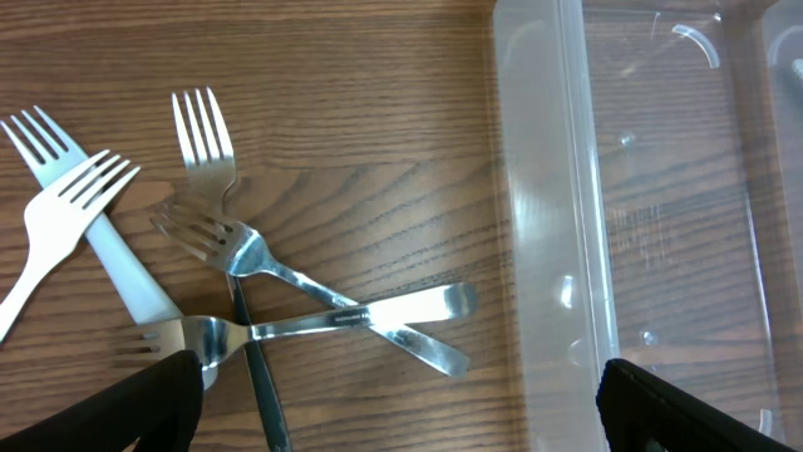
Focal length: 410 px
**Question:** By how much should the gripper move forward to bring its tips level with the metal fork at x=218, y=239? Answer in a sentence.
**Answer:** Measured along the approach axis, the fingertips are short of the metal fork at x=218, y=239 by 0.114 m.

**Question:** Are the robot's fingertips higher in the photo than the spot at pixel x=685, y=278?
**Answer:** No.

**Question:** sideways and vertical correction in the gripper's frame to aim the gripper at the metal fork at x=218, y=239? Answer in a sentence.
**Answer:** In the gripper's own frame, pointing the fingers straight at the metal fork at x=218, y=239 calls for a shift of 0.094 m to the left and 0.025 m down.

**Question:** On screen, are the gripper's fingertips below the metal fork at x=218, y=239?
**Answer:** Yes.

